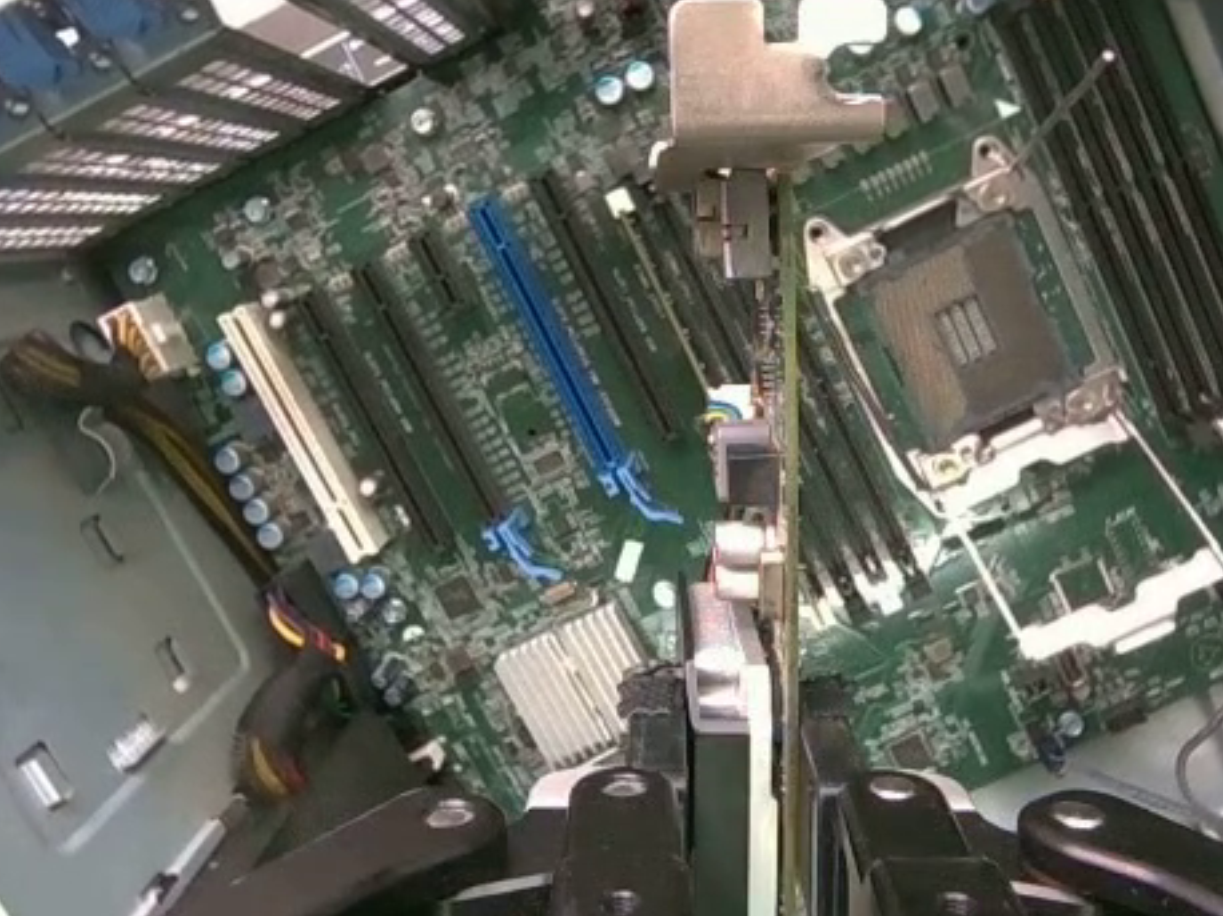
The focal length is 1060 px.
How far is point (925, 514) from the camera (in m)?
0.332
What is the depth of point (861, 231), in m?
0.319
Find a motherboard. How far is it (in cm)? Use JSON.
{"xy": [473, 343], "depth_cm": 32.7}
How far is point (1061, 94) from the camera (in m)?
0.311
